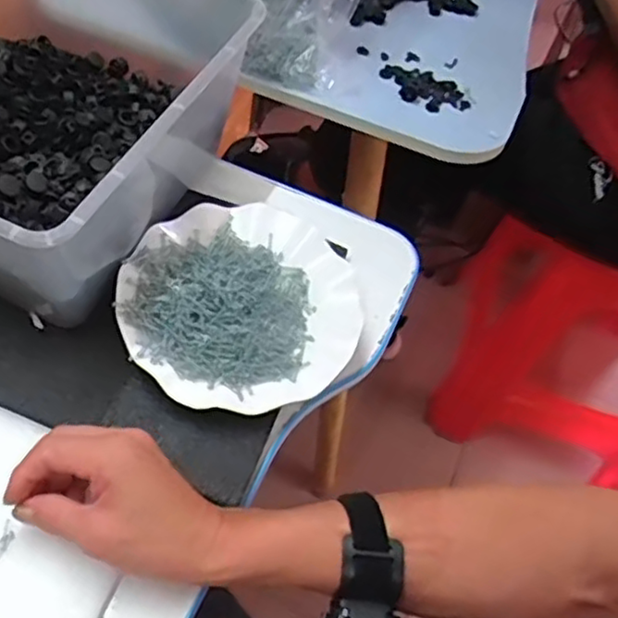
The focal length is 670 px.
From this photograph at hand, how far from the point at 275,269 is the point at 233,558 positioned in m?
0.235

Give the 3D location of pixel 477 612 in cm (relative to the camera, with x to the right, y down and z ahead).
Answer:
(9.7, 17.7, 40.5)

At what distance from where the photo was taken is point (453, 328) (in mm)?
1302

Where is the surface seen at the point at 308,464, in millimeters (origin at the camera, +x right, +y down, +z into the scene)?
(-4, 264, 1149)

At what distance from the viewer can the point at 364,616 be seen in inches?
16.03

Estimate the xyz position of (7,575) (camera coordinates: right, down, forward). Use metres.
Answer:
(-0.191, 0.169, 0.410)

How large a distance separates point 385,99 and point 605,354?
3.168ft

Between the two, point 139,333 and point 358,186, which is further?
point 358,186

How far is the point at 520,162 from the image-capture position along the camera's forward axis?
30.92 inches

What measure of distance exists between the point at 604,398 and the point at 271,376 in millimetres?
959

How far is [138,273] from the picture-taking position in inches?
19.99

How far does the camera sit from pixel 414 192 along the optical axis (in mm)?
1081

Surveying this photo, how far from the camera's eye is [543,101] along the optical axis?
787mm

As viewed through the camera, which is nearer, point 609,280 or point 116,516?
point 116,516

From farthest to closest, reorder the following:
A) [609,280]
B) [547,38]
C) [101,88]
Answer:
[547,38] → [609,280] → [101,88]

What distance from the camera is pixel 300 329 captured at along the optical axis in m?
0.526

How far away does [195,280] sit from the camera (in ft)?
1.680

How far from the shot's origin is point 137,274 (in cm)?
50.7

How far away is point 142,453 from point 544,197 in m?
0.597

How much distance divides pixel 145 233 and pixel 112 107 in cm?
15.0

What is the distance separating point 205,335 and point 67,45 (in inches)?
14.25

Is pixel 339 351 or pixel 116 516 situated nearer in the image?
pixel 116 516

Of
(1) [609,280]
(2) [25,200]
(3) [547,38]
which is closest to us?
(2) [25,200]
